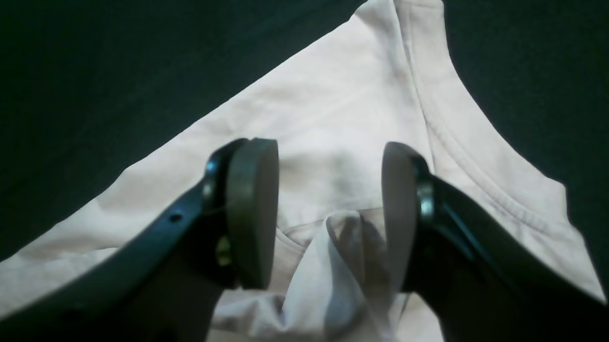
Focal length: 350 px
What's the range from the camera to pixel x=523, y=176? No need to be exact. Tell me briefly.
Around 7 inches.
How far would I have to move to get from pixel x=499, y=261 to pixel x=377, y=62 in a straight line? No need to be exact. Tell me briefly.
About 7 inches.
distance camera pixel x=28, y=18
No need to be exact. Tell me briefly.
I'd estimate 14 inches.
Checking: how far is pixel x=523, y=176 from pixel x=276, y=11? No need to be exact. Tell me briefly.
Best guess: 8 inches.
how far away is pixel x=136, y=40 from the camera in this shot
No need to be exact. Tell me briefly.
12 inches or so.
How far is pixel x=377, y=62 from me, looking through this camera? No need to be exact. Tell me briefly.
Around 9 inches.
